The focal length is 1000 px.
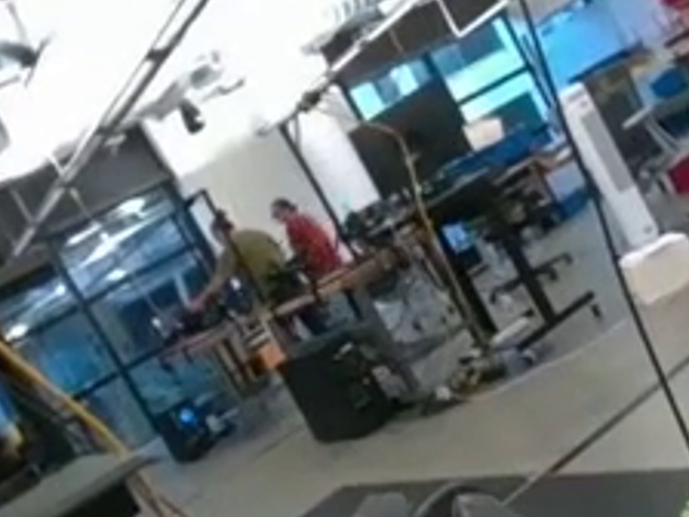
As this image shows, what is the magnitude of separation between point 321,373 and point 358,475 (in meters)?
0.807

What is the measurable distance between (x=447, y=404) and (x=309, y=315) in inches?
37.70

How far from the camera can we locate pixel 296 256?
547.5 centimetres

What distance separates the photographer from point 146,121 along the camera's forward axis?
5.451m

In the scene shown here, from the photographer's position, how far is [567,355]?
15.326 feet

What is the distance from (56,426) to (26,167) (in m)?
4.008

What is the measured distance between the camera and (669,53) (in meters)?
5.045

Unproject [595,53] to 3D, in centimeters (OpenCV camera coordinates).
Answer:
(125.3, -100.9, 510.4)

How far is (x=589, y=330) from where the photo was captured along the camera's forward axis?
4.861m

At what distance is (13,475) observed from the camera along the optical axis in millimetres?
1486

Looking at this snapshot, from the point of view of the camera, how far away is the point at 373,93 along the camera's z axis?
546.7 centimetres

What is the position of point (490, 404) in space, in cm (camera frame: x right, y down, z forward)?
(66.5, 67.0, 450.4)

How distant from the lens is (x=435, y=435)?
4.462 metres

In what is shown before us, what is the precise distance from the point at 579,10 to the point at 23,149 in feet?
9.637

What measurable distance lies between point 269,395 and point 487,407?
1.441 m

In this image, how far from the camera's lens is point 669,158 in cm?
512.5

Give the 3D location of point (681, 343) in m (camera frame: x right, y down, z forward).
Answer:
(1.299, 0.331, 3.826)
